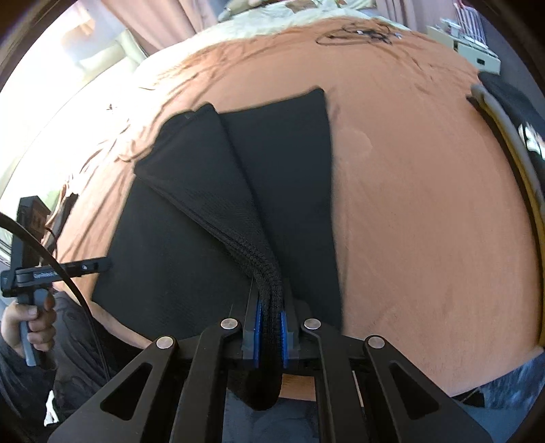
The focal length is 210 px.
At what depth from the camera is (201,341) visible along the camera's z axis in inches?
2.61

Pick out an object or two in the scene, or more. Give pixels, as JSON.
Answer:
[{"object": "cloth", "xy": [190, 177]}]

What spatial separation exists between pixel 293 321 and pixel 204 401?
4.8 cm

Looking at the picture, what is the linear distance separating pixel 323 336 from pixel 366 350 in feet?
0.06

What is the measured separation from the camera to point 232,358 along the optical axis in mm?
64

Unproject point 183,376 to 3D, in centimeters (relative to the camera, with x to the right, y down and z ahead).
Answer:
(-3.1, 5.2, 6.0)

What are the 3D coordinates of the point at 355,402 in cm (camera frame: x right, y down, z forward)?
(2.2, 4.4, 3.9)

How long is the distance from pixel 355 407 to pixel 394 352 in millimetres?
31

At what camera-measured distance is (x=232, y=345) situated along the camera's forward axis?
0.07m

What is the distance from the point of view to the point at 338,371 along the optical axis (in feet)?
0.17

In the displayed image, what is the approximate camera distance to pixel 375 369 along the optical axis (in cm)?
5.2

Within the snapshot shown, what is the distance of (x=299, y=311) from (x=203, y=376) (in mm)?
51

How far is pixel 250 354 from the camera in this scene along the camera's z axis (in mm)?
65

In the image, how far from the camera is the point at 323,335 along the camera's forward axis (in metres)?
0.07

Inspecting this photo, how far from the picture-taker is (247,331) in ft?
0.25
